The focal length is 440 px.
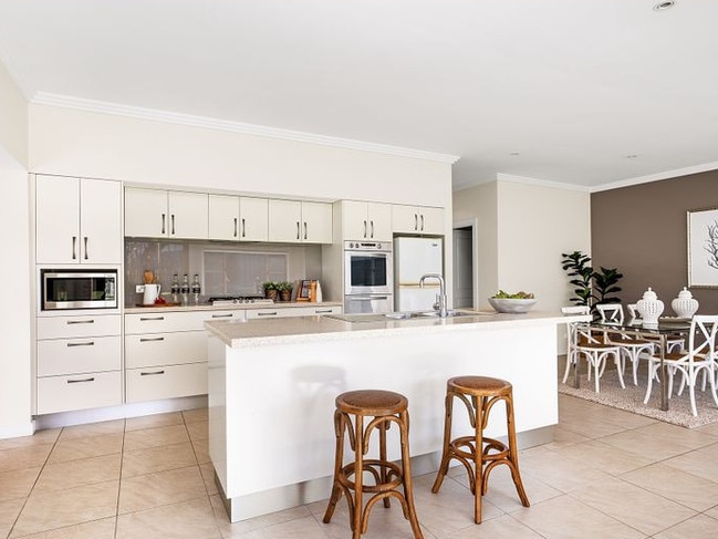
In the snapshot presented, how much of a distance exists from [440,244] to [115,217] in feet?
11.2

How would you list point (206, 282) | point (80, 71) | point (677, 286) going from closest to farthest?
point (80, 71) < point (206, 282) < point (677, 286)

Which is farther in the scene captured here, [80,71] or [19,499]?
[80,71]

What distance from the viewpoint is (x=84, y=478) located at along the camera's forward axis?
8.98 feet

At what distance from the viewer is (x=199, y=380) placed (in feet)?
13.4

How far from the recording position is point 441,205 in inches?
209

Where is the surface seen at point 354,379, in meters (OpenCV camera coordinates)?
(-0.03, 0.64, 2.57)

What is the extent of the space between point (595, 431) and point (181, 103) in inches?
168

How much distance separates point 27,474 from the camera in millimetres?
2786

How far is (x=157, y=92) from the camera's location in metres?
3.46

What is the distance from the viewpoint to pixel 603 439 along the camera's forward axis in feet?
10.9

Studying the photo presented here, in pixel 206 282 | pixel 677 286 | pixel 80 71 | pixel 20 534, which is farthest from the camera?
pixel 677 286

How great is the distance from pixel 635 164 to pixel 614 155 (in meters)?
0.67

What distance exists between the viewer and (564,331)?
668 centimetres

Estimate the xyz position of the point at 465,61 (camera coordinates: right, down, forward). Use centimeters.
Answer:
(72, -140, 298)

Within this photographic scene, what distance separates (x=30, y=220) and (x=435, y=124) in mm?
3517

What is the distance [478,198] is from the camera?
261 inches

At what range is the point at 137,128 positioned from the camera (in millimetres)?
3831

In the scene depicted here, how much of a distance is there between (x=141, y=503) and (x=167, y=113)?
3038mm

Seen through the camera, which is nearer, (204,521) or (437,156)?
(204,521)

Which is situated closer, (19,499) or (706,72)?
(19,499)

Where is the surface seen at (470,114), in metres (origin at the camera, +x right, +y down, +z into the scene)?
(1.00, -1.39, 3.97)

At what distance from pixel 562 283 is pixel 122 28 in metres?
6.46
